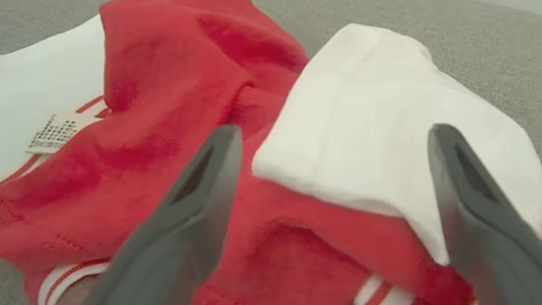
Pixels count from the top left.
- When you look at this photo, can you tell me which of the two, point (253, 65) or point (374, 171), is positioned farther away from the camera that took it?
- Point (253, 65).
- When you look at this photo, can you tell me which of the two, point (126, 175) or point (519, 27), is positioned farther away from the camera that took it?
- Point (519, 27).
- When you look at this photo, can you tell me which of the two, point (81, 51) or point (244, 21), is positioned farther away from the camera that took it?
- Point (81, 51).
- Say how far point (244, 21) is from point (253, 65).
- About 0.9 in.
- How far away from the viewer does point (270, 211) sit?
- About 5.6 in.
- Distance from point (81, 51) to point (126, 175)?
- About 5.5 in.
